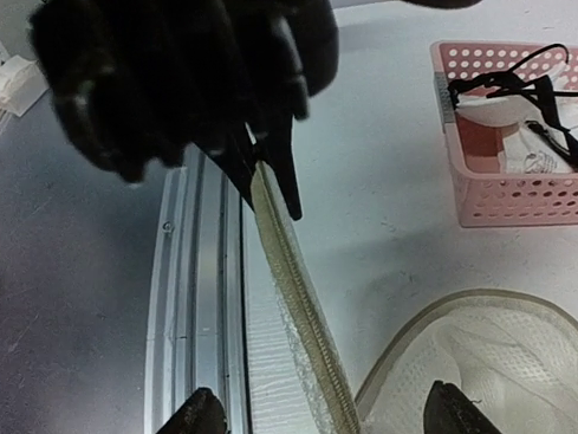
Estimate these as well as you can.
If every pixel's y were replaced by height minus y, which side would the pink basket at <569, 196> land on, left or right? Answer in JSON.
Answer: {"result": "right"}
Which way, left or right, should a helper shove the bra at <569, 114>, as seen by the camera, so the gap between it and the gripper shrinks? Answer in JSON.
Answer: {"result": "left"}
